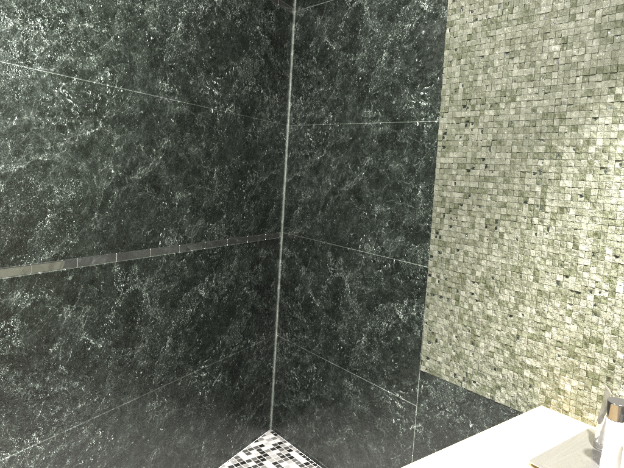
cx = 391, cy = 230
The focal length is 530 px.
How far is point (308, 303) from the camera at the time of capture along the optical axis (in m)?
2.61

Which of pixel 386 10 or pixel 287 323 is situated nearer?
pixel 386 10

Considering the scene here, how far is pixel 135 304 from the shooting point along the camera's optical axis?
1901 millimetres

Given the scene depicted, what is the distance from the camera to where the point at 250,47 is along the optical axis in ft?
7.76

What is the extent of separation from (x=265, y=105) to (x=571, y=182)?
1529 mm

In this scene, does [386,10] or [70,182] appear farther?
[386,10]

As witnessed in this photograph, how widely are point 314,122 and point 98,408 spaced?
1487mm

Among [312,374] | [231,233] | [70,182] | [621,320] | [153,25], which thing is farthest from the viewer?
[312,374]

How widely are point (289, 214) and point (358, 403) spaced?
1.00 m

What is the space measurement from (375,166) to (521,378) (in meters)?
1.03

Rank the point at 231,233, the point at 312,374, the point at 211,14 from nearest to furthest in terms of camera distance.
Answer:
the point at 211,14
the point at 231,233
the point at 312,374

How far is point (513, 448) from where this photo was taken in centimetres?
139

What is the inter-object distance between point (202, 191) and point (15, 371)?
2.98ft

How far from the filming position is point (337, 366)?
8.01 ft

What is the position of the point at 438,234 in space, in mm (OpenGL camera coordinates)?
(174, -16, -1984)

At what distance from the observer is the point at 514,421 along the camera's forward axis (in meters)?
1.55

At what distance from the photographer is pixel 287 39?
2.64 meters

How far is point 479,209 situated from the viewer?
6.05 ft

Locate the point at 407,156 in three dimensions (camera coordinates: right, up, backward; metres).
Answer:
(0.06, 0.29, -2.10)

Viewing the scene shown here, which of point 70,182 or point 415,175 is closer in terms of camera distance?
point 70,182

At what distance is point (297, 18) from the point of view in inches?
104

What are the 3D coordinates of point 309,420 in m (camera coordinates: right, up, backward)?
(-0.40, -0.94, -2.61)

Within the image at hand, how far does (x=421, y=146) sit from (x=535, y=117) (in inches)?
19.6
